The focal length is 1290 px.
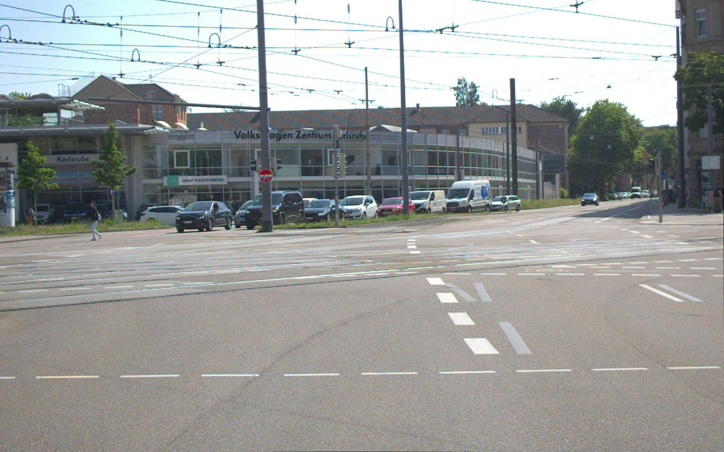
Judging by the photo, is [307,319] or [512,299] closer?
[307,319]

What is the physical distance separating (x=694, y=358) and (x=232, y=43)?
2145cm

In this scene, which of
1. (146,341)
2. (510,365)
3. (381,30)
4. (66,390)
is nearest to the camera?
(66,390)

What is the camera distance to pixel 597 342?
14048mm

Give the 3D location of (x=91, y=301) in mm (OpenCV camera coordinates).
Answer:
(-3916, 1160, 18888)

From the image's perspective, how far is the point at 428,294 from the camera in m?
20.1

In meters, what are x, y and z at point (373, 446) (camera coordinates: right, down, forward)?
(0.09, 1.39, 8.03)

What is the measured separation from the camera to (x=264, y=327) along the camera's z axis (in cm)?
1553

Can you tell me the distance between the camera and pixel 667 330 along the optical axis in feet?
49.9

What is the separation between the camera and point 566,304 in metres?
18.5

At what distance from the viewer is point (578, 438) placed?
8421 millimetres

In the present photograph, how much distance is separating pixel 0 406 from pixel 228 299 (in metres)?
9.48

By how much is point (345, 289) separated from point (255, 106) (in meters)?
35.8

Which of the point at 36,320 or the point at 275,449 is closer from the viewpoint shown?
the point at 275,449

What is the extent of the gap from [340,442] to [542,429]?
1.43 meters

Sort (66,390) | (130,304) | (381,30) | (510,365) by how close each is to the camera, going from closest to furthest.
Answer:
1. (66,390)
2. (510,365)
3. (130,304)
4. (381,30)

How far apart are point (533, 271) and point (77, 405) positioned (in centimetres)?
1573

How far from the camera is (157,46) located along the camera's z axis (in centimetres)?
3186

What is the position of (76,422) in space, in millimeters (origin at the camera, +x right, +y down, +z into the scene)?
(-1939, 1370, 8842)

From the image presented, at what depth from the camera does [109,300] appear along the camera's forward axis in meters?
19.0

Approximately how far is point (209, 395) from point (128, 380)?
120 cm

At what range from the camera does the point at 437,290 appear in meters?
20.6

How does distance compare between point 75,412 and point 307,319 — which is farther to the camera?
point 307,319
